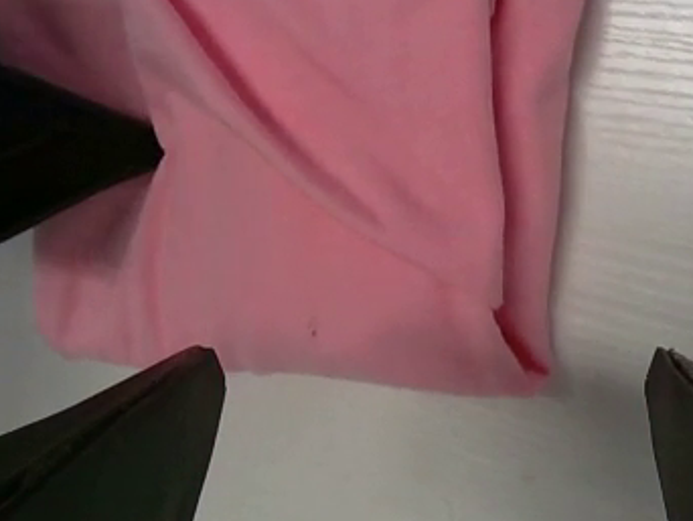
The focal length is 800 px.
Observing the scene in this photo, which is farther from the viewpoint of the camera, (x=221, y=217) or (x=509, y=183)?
(x=221, y=217)

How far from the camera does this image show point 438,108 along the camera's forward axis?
0.231m

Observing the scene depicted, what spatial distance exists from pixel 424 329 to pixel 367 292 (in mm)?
22

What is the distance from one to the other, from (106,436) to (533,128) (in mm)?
159

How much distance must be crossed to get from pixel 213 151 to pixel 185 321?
0.204 feet

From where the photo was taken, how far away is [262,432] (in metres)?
0.319

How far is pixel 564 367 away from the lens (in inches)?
9.73

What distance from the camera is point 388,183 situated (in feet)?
0.791

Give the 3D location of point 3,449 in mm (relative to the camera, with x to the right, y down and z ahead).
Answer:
(-41, 23, 101)

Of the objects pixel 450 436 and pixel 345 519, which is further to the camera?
pixel 345 519

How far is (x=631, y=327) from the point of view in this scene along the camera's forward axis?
0.234 meters

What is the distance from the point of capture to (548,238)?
23.6 cm

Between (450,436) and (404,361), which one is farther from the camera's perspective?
(450,436)

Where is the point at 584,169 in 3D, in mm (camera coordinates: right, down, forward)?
(73, -28, 237)

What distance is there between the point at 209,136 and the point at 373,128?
6.4cm

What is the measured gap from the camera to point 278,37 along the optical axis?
25.8 centimetres

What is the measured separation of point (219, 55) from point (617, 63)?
0.127 m

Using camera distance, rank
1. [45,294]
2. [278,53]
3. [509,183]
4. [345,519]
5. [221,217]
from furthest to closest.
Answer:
1. [45,294]
2. [345,519]
3. [221,217]
4. [278,53]
5. [509,183]

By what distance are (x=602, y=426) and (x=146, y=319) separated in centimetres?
16.9

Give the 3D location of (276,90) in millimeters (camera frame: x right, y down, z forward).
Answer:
(-21, -54, 259)

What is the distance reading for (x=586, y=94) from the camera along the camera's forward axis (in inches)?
9.20

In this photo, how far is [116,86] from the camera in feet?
0.976

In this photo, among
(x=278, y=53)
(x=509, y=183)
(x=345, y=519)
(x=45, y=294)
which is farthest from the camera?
(x=45, y=294)
